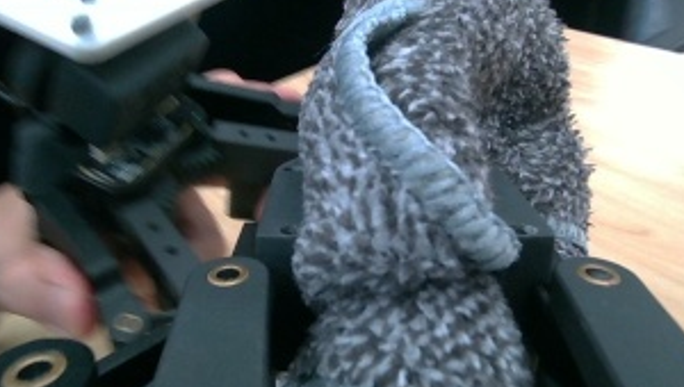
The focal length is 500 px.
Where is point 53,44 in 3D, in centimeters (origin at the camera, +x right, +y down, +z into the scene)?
(-6.7, -3.5, 11.2)

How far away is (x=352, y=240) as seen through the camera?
0.068m

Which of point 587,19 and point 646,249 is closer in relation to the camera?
point 646,249

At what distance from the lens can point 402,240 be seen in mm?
67

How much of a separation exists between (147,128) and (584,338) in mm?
137

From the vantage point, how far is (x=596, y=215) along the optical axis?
31.2 centimetres

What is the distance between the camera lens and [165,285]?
0.141 m

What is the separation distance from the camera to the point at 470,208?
67 millimetres

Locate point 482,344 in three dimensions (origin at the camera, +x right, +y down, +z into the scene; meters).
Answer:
(0.017, 0.019, 0.063)

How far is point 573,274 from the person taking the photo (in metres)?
0.073

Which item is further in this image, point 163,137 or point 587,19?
point 587,19

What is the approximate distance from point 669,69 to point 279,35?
2.365 ft

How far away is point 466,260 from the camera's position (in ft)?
0.223

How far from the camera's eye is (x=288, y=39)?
1004 millimetres

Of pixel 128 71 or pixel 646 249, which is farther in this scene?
pixel 646 249

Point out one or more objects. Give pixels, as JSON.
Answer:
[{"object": "fuzzy grey cloth", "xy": [443, 155]}]

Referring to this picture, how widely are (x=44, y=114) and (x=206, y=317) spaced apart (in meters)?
0.119

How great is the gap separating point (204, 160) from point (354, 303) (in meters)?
0.116
